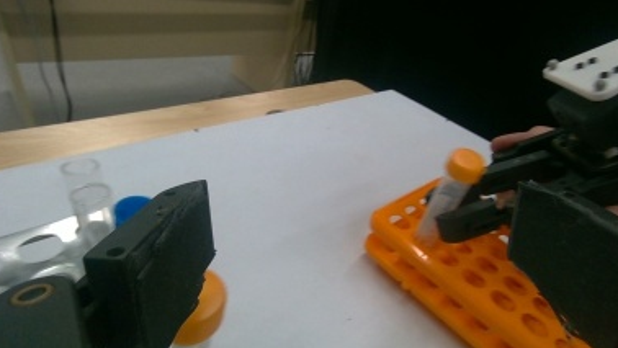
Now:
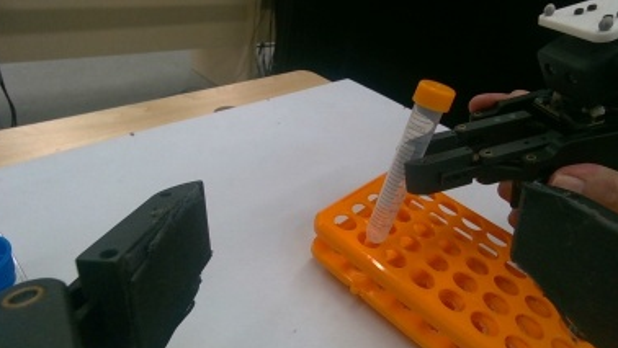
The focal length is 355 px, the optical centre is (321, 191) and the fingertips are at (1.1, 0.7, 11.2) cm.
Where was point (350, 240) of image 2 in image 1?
[405, 239]
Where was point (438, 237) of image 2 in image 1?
[488, 242]
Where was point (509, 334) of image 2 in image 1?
[558, 337]
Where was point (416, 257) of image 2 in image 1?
[467, 258]
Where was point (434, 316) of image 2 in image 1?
[485, 314]
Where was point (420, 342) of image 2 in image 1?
[469, 339]
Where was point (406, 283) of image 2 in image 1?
[458, 281]
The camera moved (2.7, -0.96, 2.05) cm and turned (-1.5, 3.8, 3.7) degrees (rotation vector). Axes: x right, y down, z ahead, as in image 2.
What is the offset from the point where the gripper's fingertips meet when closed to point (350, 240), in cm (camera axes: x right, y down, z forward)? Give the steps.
In image 1: (405, 239)
Lens distortion: small
Corrected for the turn = (405, 239) rotated by (1.5, -3.8, -3.7) degrees = (383, 224)
Disparity in x = 383 - 350 = 33 px
Pixels from centre = 383 - 321 = 62 px
Depth = (focal length · move right - pixels from centre · move ahead) / disparity = (355 · 2.7 - 62 · 2.05) / 33 = (958.5 - 127.1) / 33 = 831.4 / 33 = 25.2 cm
Right of the camera = (x - centre x) · depth / focal length = (350 - 321) · 25.2 / 355 = 2.1 cm
Down from the camera = (y - centre y) · depth / focal length = (240 - 191) · 25.2 / 355 = 3.5 cm
From the fingertips = (right, down, depth) - fingertips = (2.1, 3.5, 25.2) - (1.1, 0.7, 11.2) = (1.0, 2.8, 14.0) cm
If I closed now, would that point be between the fingertips? no
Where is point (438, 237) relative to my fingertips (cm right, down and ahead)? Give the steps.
In image 1: (488, 242)
Lens distortion: small
Corrected for the turn = (488, 242) rotated by (1.5, -3.8, -3.7) degrees = (462, 221)
Disparity in x = 462 - 438 = 24 px
Pixels from centre = 462 - 321 = 141 px
Depth = (focal length · move right - pixels from centre · move ahead) / disparity = (355 · 2.7 - 141 · 2.05) / 24 = (958.5 - 289.05) / 24 = 669.45 / 24 = 27.9 cm
Right of the camera = (x - centre x) · depth / focal length = (438 - 321) · 27.9 / 355 = 9.2 cm
Down from the camera = (y - centre y) · depth / focal length = (237 - 191) · 27.9 / 355 = 3.6 cm
From the fingertips = (right, down, depth) - fingertips = (9.2, 3.6, 27.9) - (1.1, 0.7, 11.2) = (8.1, 2.9, 16.7) cm
If I closed now, would that point be between the fingertips? no
